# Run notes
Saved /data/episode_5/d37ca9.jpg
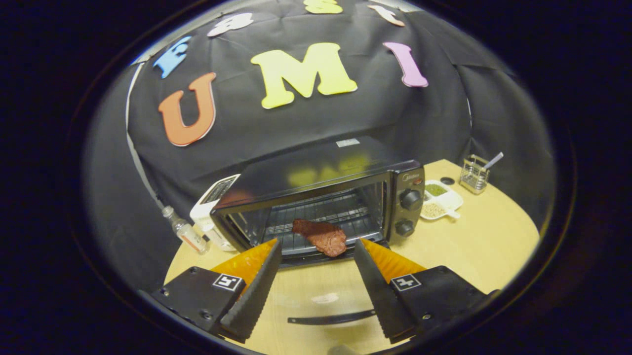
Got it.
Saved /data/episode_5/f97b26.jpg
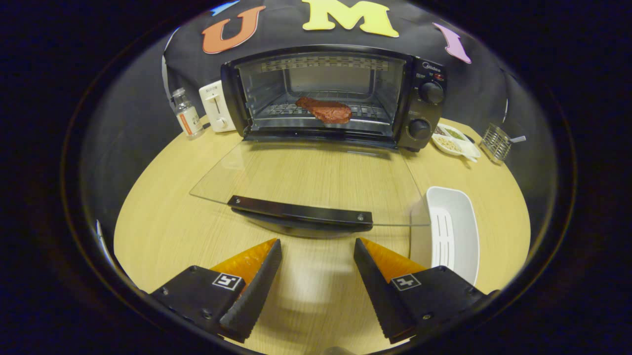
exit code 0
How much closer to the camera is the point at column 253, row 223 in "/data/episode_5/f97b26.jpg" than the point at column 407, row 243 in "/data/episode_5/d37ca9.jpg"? 4.3 in
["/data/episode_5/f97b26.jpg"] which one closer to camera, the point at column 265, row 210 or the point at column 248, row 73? the point at column 265, row 210
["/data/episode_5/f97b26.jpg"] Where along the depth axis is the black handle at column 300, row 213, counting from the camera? roughly 5.0 in
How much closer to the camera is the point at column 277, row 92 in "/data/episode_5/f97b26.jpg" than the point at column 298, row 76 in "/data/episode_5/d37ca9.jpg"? 4.5 in
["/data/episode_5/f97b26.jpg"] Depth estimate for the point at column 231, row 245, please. roughly 5.6 in
